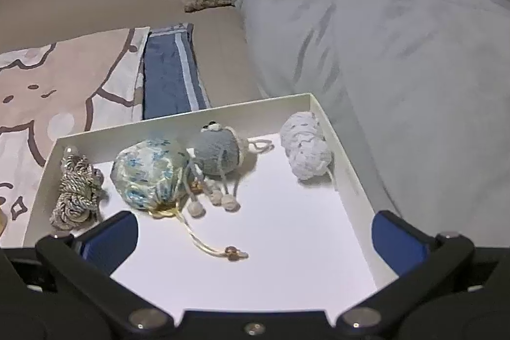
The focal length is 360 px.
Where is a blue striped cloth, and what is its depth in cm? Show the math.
Pixel: (172, 77)
Endpoints: (143, 76), (197, 65)
Apparent size = √((197 - 143)² + (76 - 65)²) = 55 px
Physical size ≈ 9.0 cm
Depth = focal length × physical size / apparent size = 360 × 9.0 / 55 = 58.9 cm
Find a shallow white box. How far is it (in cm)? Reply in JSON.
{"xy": [341, 144], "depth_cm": 35.4}
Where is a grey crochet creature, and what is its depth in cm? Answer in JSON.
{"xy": [218, 153], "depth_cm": 36.9}
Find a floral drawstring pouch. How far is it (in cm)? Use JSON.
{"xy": [149, 172], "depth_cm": 36.9}
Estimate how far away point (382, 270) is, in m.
0.280
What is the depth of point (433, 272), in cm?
6.8
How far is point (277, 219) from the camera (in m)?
0.349
